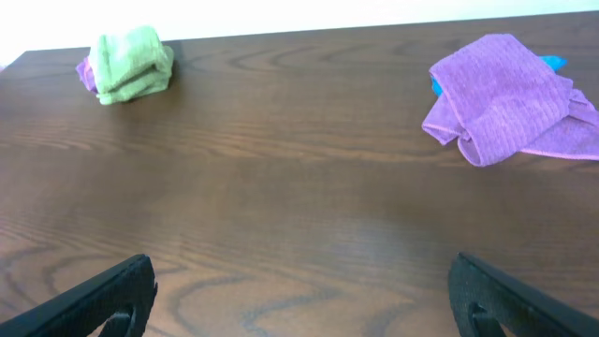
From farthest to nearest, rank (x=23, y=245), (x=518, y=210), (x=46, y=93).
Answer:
(x=46, y=93) → (x=23, y=245) → (x=518, y=210)

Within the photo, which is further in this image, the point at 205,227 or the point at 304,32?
the point at 304,32

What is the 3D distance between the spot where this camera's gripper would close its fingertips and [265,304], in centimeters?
27.7

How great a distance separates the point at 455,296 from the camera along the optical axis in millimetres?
93

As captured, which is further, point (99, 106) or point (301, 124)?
point (99, 106)

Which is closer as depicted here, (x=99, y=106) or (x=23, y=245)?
(x=23, y=245)

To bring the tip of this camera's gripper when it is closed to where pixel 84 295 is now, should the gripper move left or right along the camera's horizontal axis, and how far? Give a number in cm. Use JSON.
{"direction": "left", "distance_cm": 4.7}

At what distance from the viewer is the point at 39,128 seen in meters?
0.63

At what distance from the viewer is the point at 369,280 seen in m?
0.34

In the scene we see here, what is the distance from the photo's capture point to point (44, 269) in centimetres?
42.7

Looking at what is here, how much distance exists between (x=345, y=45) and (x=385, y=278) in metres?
0.45

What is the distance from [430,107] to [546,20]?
0.29m

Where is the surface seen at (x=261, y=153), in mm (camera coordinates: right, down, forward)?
(-55, -21, 472)

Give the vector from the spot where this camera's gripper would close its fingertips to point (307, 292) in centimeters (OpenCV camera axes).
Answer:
(1.2, 10.6, 24.6)

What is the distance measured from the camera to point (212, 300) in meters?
0.36

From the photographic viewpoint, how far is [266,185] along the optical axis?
1.427 feet

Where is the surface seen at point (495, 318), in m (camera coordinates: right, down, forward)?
(0.053, 0.040, 0.080)

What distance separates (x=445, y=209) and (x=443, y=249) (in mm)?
52

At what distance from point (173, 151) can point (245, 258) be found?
0.24 meters

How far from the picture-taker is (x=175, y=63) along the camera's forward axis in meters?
0.68

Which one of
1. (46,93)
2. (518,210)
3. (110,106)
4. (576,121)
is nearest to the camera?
(518,210)

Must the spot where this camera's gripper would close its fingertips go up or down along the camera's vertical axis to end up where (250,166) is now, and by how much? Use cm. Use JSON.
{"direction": "up", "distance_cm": 3.6}

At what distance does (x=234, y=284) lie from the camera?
1.189 ft

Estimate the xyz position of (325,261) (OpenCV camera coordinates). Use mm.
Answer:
(34, 111, 357)

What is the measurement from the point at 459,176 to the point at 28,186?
0.70 m

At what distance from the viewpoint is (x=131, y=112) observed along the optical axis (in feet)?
1.97

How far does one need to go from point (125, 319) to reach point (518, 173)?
43.5cm
